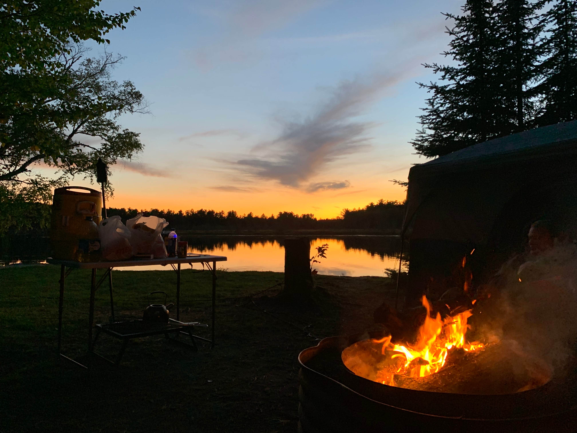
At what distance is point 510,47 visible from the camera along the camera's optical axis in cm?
1045

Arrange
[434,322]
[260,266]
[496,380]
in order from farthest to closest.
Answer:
[260,266]
[434,322]
[496,380]

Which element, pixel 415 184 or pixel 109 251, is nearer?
pixel 109 251

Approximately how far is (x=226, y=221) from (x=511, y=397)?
5980cm

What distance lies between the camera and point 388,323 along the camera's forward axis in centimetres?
245

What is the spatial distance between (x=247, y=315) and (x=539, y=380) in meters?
4.66

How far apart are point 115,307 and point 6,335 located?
6.61ft

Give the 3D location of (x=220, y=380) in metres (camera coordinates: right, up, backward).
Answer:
(-0.64, -1.55, -3.51)

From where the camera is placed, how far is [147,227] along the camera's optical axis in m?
3.94

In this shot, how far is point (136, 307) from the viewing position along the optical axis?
6.62 m

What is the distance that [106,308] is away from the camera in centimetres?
654

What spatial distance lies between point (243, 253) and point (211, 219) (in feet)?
106

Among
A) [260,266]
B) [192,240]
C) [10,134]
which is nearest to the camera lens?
[10,134]

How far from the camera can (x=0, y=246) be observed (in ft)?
81.8

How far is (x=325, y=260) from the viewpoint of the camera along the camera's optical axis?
76.3ft

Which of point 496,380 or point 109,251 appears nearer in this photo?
point 496,380

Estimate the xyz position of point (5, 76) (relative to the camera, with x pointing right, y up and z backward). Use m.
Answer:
(-5.07, 2.51, -6.69)

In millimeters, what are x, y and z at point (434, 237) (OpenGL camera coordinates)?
(2063, -294, -5273)

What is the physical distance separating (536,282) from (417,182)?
8.80ft

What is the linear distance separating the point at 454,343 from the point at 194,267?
14.3 metres

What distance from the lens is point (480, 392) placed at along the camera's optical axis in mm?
1990

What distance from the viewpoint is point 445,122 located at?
33.9 ft

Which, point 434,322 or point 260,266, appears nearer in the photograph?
point 434,322
